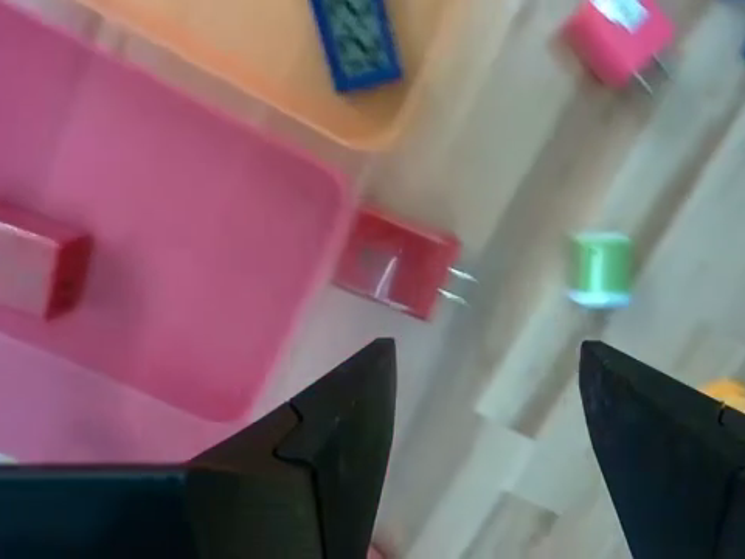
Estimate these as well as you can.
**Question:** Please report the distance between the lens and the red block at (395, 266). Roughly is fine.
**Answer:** The camera is 0.26 m from the red block at (395, 266).

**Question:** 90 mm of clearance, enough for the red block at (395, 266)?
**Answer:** yes

